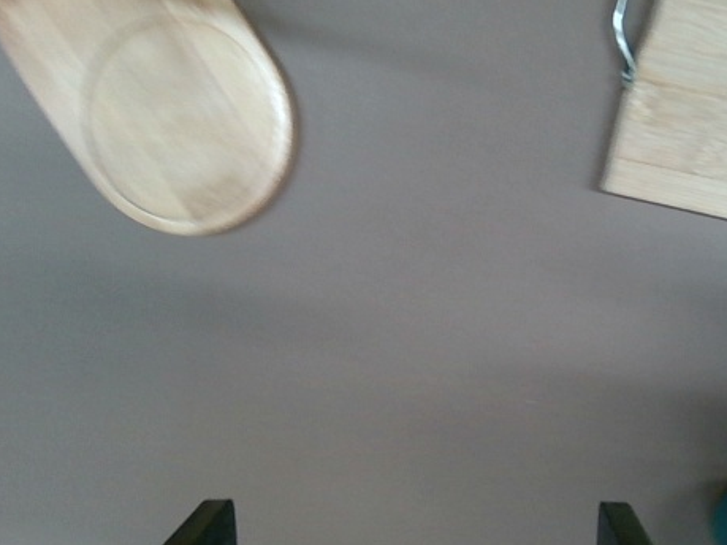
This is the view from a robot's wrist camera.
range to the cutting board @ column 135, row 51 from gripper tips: 34.6 cm
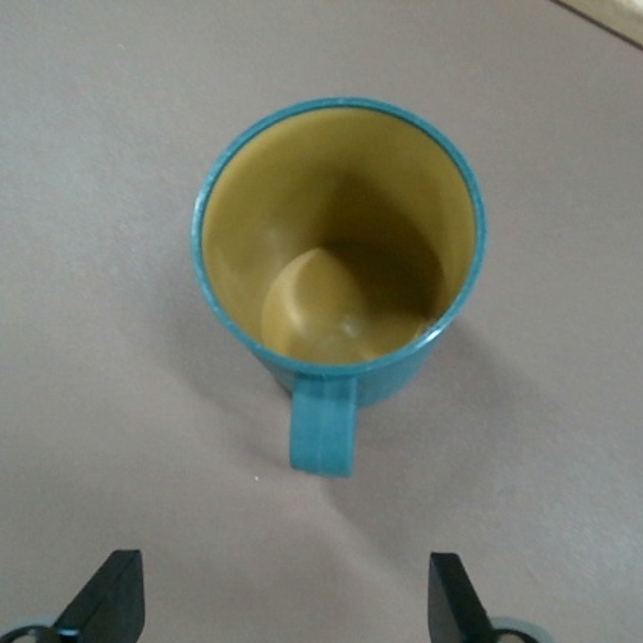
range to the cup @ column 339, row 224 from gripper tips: 14.9 cm
